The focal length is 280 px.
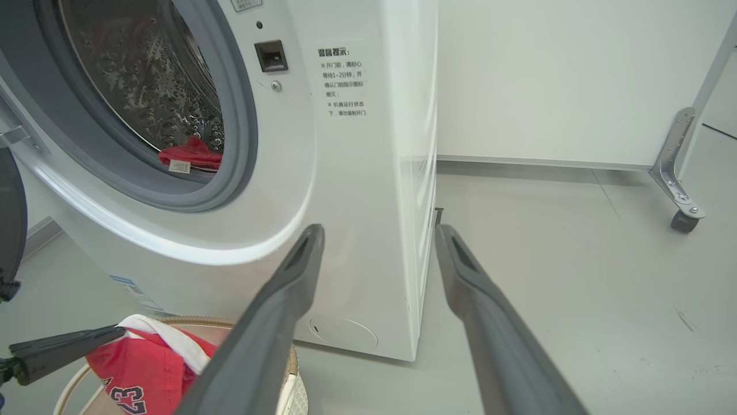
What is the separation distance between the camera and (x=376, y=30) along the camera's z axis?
6.79 inches

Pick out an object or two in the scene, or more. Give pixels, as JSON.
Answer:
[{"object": "castor", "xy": [686, 221]}]

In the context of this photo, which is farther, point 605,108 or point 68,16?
point 605,108

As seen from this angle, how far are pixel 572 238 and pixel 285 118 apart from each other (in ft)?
2.140

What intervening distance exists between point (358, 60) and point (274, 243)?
220mm

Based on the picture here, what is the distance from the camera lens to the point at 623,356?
0.412 meters

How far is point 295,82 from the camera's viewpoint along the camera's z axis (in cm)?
21.8

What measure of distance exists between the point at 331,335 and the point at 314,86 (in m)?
0.361

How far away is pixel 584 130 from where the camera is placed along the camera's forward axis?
26.27 inches

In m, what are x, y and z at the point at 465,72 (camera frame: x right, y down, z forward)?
(0.233, -0.373, 0.672)

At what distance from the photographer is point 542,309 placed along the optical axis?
496 millimetres

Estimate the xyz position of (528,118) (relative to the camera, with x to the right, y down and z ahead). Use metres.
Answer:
(0.397, -0.272, 0.691)

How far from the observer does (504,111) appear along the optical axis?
0.699 m

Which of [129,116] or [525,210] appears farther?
[525,210]

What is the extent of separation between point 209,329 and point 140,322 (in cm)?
13.8

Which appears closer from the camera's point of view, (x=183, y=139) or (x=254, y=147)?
(x=254, y=147)

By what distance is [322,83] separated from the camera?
0.649 ft

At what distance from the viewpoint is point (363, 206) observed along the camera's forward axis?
25.9cm
